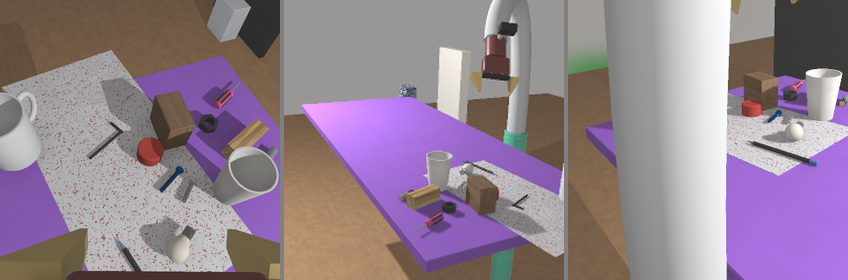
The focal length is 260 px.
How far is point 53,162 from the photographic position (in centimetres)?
44.3

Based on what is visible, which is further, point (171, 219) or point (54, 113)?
point (54, 113)

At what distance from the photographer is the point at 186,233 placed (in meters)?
0.38

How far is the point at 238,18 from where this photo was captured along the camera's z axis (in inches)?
73.88

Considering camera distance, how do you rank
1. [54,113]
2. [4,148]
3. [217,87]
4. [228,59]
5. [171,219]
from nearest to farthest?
[4,148]
[171,219]
[54,113]
[217,87]
[228,59]

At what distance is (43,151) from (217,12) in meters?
1.95

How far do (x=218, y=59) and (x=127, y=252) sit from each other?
474 millimetres

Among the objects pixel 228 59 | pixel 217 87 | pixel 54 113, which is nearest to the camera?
pixel 54 113

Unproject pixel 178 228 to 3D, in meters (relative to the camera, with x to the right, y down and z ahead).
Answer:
(0.062, 0.141, 0.409)

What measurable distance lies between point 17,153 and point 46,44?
1.67m

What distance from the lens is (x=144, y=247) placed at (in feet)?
1.28

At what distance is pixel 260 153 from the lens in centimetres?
38.4

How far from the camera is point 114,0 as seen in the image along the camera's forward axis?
2164 millimetres

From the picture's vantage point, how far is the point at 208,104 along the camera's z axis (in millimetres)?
542

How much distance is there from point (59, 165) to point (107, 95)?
6.83 inches

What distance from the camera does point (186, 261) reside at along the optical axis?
386 mm

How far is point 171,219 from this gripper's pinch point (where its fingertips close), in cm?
26.6

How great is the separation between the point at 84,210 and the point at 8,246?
0.12m

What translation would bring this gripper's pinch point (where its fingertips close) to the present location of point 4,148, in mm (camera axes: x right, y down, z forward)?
(-202, -49, 204)

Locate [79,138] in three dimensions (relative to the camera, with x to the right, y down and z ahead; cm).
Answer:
(-11.0, -0.2, 47.1)

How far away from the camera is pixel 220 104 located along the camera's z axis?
20.56 inches

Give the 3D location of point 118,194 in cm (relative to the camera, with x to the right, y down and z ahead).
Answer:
(-3.6, 9.0, 42.7)

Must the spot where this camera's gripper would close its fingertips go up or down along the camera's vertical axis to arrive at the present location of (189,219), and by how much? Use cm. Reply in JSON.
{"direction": "down", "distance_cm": 6.8}

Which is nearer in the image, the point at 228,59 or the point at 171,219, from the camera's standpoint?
the point at 171,219

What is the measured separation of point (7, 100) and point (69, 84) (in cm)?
16.0

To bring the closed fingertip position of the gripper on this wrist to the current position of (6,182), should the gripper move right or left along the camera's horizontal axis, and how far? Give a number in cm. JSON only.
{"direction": "left", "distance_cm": 22.8}
